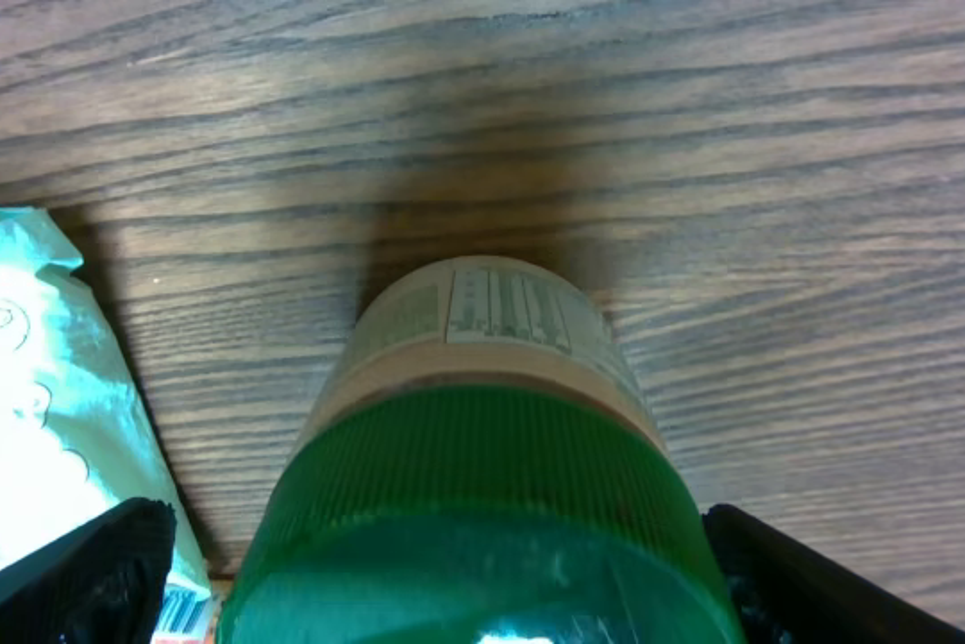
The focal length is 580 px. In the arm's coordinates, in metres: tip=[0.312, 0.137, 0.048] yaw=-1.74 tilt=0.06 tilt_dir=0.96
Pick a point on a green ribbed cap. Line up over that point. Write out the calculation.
Green ribbed cap: at (479, 519)
Spot straight below the gripper: (448, 370)
Gap right in the image ≈ 0.006 m
Gap up in the image ≈ 0.027 m (as if seen from straight overhead; perspective puts the point's pixel below the landing spot)
Image right, in the arm's axes = (cos(yaw), sin(yaw)) = (cos(-1.74), sin(-1.74)) = (-0.168, -0.986)
Image up, in the arm's axes = (-sin(yaw), cos(yaw)) = (0.986, -0.168)
Move = gap right × image right + gap up × image up = 0.006 × (-0.168, -0.986) + 0.027 × (0.986, -0.168) = (0.026, -0.010) m
Goal = tip + move = (0.312, 0.137) + (0.026, -0.010) = (0.338, 0.127) m
Distance to move = √(0.026² + (-0.010)²) = 0.028 m
Lined up before the move (within 0.02 m)? 0.028 ≥ 0.02, so no
